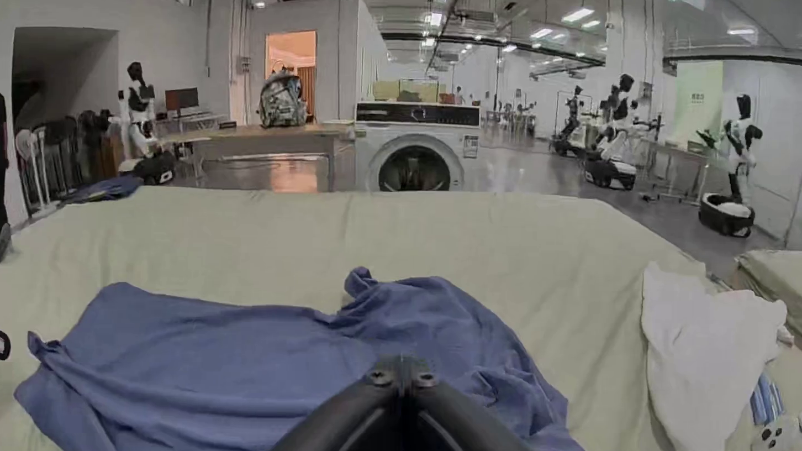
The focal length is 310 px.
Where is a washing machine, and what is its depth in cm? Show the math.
Pixel: (410, 145)
Opposite edges: (355, 146), (478, 146)
Apparent size = 478 - 355 = 123 px
True size ≈ 57.7 cm
Distance from the camera = focal length * true size / apparent size = 310 * 57.7 / 123 = 145.4 cm
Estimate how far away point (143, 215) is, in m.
0.711
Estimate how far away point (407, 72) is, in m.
7.584
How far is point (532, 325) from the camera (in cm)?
39.2
